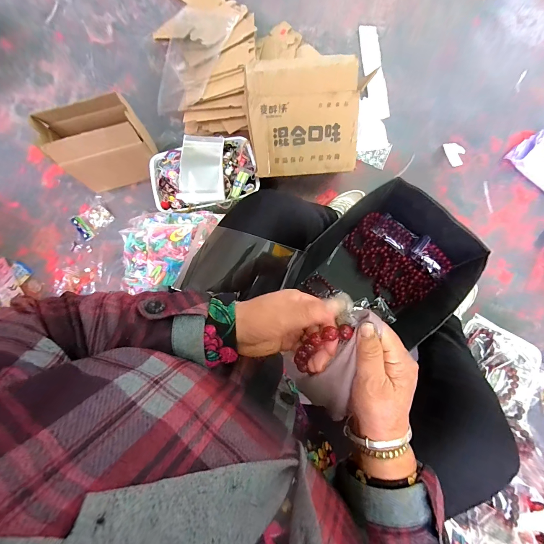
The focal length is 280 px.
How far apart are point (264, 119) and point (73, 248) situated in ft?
2.235

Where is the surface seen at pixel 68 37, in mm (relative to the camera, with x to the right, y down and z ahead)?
(-735, -850, 1008)

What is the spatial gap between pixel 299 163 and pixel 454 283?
1.619ft

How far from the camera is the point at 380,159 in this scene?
90.9 cm

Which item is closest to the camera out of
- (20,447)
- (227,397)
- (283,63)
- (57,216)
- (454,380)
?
(20,447)

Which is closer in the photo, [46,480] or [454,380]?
[46,480]

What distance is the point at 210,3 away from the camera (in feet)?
3.356

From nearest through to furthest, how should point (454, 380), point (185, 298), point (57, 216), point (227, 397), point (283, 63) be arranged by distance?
point (227, 397), point (185, 298), point (454, 380), point (283, 63), point (57, 216)

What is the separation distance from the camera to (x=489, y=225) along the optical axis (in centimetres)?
84.7

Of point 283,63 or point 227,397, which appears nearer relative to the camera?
point 227,397

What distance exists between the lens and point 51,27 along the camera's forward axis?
39.33 inches

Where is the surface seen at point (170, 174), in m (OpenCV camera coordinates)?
(-0.277, -0.268, 0.763)

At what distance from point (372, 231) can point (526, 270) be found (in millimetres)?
489

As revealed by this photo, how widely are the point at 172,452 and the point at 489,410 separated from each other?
0.479m

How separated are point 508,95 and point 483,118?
138 millimetres

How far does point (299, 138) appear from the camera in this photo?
28.77 inches

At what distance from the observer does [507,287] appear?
0.829 m

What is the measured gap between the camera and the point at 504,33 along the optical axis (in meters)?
1.024

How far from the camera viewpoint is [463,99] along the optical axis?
3.199 ft

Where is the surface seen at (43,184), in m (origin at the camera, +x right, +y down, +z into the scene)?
(-0.726, -0.278, 0.886)

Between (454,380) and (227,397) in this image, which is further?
(454,380)

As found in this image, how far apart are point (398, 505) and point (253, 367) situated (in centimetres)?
19.1

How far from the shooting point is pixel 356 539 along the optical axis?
228mm
